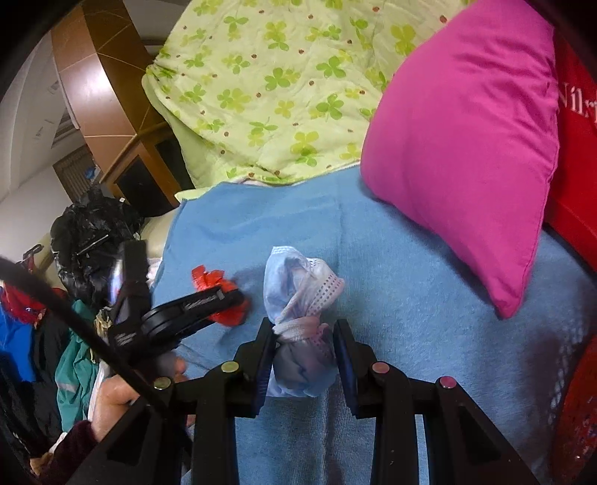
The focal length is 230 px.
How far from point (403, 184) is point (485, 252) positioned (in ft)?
0.41

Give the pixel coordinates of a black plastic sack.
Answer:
(90, 238)

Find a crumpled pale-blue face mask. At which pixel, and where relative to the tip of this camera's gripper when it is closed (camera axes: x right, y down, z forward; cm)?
(299, 299), offset (-0.3, -2.0, -2.4)

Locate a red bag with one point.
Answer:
(577,149)

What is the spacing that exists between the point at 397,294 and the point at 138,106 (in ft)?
3.82

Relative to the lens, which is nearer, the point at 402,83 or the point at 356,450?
the point at 356,450

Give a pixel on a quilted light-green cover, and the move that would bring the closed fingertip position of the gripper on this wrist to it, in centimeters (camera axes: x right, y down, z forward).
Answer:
[269,81], offset (-12.0, -68.8, 49.9)

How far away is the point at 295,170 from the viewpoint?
663mm

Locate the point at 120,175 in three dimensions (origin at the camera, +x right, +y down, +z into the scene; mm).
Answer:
(-866, -417, 779)

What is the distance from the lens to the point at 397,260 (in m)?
0.24

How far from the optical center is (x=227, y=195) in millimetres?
563

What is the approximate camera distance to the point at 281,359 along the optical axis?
100 mm

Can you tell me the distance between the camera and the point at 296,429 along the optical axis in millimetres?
158

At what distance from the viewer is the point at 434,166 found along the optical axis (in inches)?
6.84

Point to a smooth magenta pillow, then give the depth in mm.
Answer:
(466, 149), 137 mm

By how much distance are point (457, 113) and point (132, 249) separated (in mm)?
310

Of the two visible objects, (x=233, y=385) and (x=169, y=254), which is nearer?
(x=233, y=385)

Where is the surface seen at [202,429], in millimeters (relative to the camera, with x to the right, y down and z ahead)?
(-27, 46, 46)

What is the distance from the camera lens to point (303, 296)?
0.348ft

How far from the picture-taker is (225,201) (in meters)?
0.55

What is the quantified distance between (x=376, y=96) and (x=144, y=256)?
75.9cm

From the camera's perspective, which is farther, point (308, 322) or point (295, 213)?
point (295, 213)
